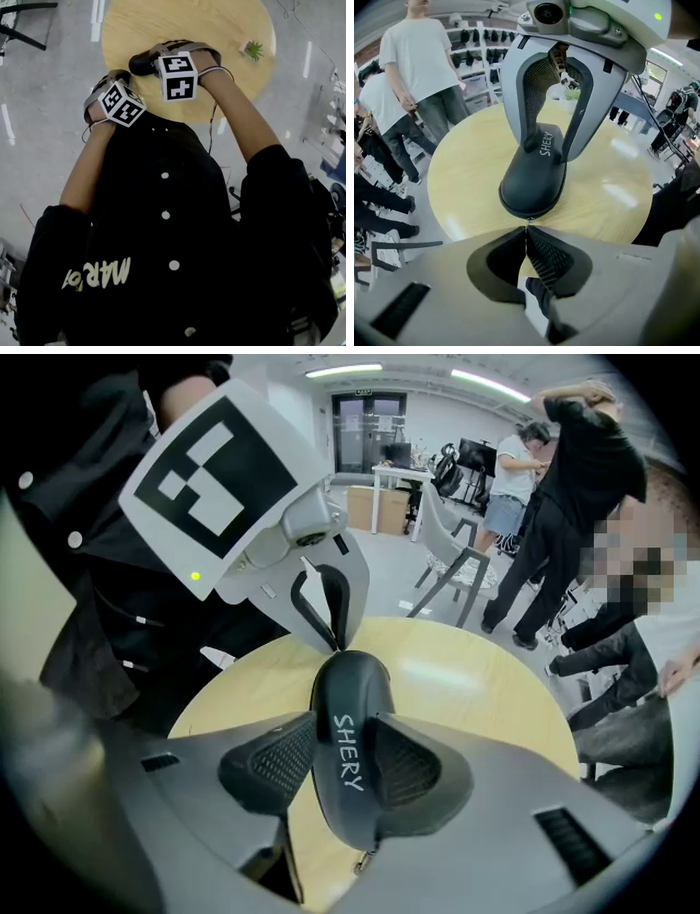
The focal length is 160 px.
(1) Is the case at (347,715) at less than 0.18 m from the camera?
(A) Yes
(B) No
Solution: A
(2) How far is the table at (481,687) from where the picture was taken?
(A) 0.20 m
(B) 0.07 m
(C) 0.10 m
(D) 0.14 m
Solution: D
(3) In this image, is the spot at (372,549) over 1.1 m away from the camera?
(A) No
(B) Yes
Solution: B
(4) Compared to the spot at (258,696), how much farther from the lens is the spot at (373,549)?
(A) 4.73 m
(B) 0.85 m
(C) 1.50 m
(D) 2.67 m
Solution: C
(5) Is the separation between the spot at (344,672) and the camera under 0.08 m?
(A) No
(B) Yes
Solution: A
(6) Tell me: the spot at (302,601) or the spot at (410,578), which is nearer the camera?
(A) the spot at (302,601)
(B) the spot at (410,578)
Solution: A
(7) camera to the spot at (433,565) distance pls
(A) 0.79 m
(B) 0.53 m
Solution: A
